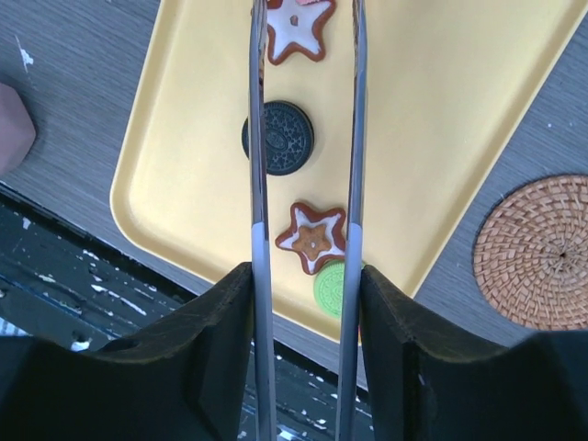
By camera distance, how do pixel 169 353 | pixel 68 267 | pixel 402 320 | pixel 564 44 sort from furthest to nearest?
pixel 68 267
pixel 564 44
pixel 402 320
pixel 169 353

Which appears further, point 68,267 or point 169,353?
point 68,267

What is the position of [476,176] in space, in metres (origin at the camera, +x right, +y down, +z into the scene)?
(0.112, -0.027, 0.238)

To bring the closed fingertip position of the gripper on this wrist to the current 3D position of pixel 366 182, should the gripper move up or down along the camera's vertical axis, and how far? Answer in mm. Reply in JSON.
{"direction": "up", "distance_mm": 45}

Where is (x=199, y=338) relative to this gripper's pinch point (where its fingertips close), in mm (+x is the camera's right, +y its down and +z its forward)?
(-23, 4, -69)

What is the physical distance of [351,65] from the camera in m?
0.24

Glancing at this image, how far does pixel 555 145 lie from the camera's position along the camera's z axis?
230 millimetres

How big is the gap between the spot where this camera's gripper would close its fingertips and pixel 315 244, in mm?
113

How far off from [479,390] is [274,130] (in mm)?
221

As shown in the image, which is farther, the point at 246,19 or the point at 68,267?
the point at 68,267

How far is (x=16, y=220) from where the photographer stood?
1.063 ft

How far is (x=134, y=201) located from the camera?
0.30m

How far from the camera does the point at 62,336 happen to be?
1.136 feet

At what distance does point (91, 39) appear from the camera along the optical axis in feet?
0.88

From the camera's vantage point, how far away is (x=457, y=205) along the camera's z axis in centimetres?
24.7

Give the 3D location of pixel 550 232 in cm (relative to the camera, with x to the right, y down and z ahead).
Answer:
(16.2, 0.8, 24.1)

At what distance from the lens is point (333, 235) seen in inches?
10.29

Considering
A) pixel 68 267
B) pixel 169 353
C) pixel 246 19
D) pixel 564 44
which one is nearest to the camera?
pixel 169 353

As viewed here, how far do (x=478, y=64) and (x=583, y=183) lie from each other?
96mm

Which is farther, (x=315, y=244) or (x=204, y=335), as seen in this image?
(x=315, y=244)

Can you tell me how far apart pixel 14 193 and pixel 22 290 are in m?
0.08

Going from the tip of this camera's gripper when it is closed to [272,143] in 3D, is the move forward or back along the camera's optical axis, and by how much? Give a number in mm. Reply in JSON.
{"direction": "forward", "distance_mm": 103}

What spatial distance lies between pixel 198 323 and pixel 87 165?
0.25 meters

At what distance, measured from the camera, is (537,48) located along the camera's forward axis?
216mm

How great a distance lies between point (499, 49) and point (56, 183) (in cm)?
31.6

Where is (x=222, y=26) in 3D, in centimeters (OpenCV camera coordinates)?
(-4.3, -11.9, 24.7)

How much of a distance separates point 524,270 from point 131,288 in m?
0.29
